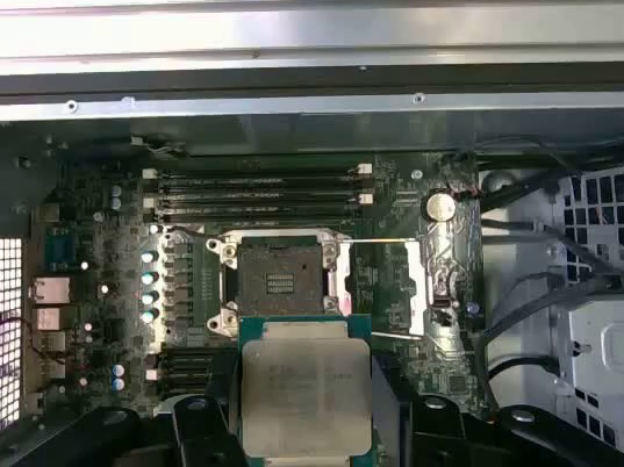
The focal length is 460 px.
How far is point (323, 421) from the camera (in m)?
0.154
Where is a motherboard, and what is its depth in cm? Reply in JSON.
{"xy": [164, 249], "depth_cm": 32.5}
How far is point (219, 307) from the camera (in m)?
0.322
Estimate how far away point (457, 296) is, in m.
0.321
